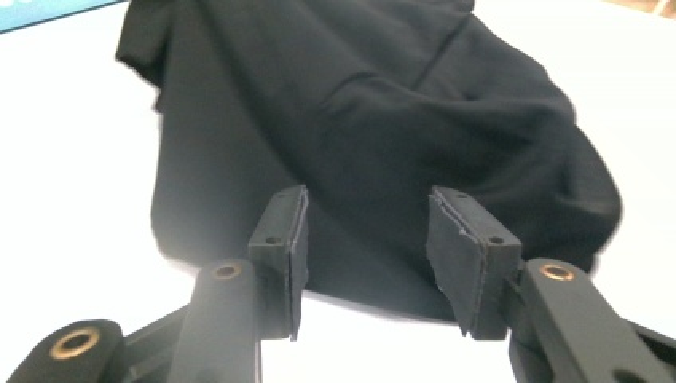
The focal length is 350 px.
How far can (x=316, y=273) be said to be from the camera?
13.3 cm

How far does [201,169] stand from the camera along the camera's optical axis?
0.160 metres

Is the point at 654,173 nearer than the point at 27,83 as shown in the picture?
Yes

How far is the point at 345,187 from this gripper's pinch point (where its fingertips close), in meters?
0.035

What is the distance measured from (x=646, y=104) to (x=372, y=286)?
0.226 meters

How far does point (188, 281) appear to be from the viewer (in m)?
0.143

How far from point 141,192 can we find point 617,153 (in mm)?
260

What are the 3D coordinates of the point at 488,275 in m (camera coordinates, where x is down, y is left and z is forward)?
(0.017, -0.030, 0.068)

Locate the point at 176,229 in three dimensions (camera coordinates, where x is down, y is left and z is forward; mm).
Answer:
(17, 71, 152)

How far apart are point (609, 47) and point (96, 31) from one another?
0.423 meters

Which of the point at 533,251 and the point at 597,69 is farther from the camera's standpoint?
the point at 597,69

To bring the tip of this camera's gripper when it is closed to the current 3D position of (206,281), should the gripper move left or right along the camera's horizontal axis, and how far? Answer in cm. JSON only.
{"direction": "left", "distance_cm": 3.5}

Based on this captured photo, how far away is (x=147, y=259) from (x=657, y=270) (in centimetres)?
22.2

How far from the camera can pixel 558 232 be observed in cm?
14.6

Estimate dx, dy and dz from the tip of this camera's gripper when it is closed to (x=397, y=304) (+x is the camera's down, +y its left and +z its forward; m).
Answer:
(0.034, -0.013, 0.011)

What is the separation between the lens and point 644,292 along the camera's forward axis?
0.461 feet

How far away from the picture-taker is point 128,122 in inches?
8.56

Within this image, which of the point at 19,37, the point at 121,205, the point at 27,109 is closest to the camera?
the point at 121,205

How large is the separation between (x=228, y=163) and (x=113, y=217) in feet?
0.215

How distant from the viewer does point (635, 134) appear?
0.663 ft

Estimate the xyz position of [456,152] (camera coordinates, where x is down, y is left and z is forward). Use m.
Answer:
(-0.018, -0.054, 0.157)

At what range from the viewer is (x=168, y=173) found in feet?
0.532

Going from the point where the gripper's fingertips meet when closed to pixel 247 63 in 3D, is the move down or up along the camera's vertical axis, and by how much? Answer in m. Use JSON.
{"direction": "up", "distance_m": 0.071}

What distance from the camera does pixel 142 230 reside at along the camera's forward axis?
16.5cm

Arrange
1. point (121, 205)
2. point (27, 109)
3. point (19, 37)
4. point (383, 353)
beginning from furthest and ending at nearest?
point (19, 37) → point (27, 109) → point (121, 205) → point (383, 353)

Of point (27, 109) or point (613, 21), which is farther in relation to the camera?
point (613, 21)

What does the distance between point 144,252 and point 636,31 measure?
390 mm
